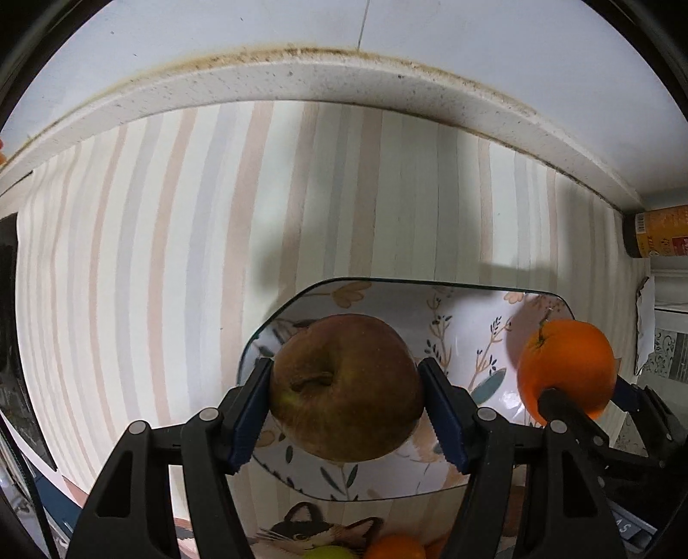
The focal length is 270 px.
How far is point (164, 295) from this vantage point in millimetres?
156

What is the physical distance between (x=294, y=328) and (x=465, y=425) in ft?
0.342

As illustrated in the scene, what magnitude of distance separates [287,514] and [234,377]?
0.146 metres

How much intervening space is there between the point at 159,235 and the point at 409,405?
0.190 m

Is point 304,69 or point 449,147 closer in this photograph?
point 304,69

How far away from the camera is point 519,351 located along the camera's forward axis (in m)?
0.177

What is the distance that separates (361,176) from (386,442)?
156 mm

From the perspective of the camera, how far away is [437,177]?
171 millimetres

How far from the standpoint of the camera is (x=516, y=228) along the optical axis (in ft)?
0.589

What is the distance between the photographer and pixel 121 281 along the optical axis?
0.150 m

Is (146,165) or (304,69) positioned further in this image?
(146,165)

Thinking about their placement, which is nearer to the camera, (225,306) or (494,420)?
(494,420)

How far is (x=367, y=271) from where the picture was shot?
16.9cm

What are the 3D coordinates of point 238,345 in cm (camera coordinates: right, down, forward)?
(-7.2, 3.6, 16.3)

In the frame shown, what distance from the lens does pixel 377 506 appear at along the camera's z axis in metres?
0.179

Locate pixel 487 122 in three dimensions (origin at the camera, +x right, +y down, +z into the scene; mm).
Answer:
(112, -135, 155)

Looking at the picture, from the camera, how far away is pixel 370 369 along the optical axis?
9.0 centimetres

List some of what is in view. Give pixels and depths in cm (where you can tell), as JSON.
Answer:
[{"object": "striped cloth", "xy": [172, 258], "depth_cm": 15.5}, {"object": "orange", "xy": [567, 365], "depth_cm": 10.3}, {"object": "speckled counter ledge", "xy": [301, 81], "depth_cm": 13.6}, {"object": "brown-red apple", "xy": [346, 387], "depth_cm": 8.7}, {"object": "floral plate", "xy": [456, 327], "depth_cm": 16.7}, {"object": "green fruit", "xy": [327, 552]}]
